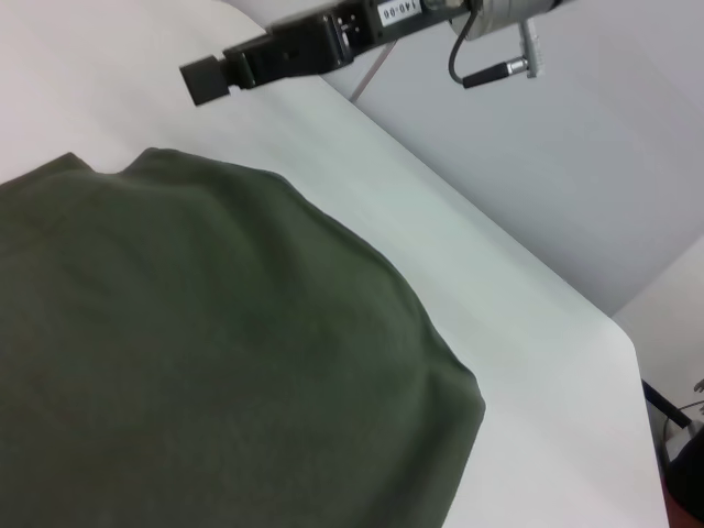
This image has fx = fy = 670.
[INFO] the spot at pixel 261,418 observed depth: 243 mm
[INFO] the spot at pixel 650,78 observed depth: 644 mm
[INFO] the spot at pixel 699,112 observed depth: 643 mm
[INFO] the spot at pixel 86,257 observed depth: 257 mm
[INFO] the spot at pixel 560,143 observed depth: 687 mm
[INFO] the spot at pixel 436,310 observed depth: 471 mm
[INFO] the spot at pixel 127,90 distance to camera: 434 mm
